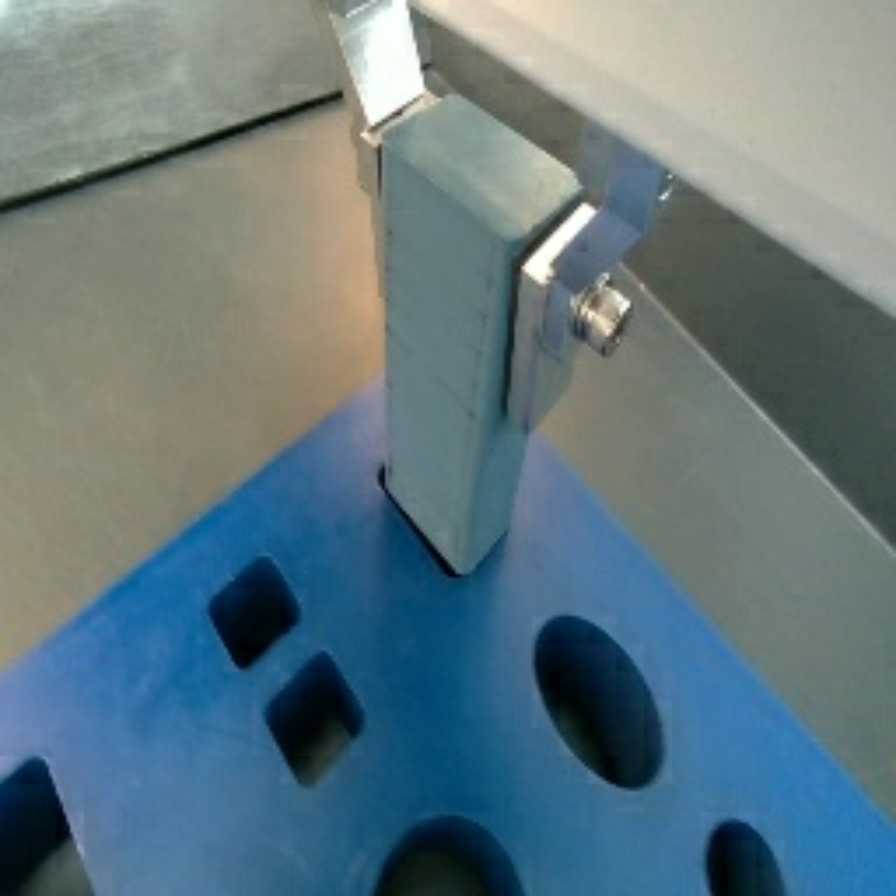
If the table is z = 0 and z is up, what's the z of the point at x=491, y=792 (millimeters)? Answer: It's 50 mm up.
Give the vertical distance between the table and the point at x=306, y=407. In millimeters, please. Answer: It's 0 mm up.
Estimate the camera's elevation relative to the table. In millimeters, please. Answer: The camera is at 212 mm.
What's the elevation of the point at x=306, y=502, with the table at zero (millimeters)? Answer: It's 49 mm up.
